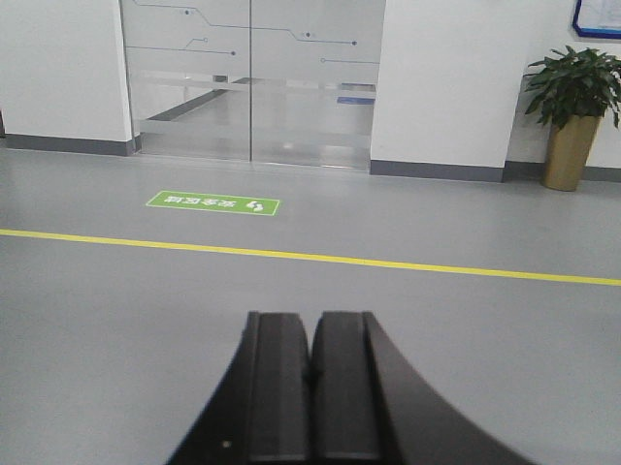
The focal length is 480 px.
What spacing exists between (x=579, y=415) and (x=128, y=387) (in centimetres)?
130.6

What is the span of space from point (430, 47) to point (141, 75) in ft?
6.864

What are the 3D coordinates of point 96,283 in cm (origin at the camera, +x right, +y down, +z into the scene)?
(-86.3, 27.0, 193.9)

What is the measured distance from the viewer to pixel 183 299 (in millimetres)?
1855

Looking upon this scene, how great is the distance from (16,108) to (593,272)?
3.955 meters

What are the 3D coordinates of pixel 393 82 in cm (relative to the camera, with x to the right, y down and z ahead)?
(58.5, -94.7, 337.3)

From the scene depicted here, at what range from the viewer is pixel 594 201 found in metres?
3.194

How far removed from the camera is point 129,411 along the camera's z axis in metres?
1.322

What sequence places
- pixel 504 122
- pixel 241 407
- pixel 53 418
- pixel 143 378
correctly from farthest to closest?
pixel 504 122, pixel 143 378, pixel 53 418, pixel 241 407

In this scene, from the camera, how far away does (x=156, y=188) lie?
3.033 meters

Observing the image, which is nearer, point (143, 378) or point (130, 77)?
point (143, 378)

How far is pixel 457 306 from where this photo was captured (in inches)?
74.50

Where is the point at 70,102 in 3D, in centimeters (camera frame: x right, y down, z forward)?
(-178.6, -85.6, 358.2)

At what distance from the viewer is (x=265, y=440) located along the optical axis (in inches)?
3.50

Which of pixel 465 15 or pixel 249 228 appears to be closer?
pixel 249 228

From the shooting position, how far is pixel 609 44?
10.999 feet

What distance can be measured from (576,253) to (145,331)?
2058 millimetres

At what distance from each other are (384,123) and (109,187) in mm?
1924

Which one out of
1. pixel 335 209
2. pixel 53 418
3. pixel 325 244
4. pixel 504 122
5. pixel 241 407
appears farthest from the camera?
pixel 504 122

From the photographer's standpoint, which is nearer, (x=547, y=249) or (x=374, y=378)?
(x=374, y=378)

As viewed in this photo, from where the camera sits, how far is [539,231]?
267.5 cm

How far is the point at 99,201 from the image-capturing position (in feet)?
9.170

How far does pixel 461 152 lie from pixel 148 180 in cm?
220.0
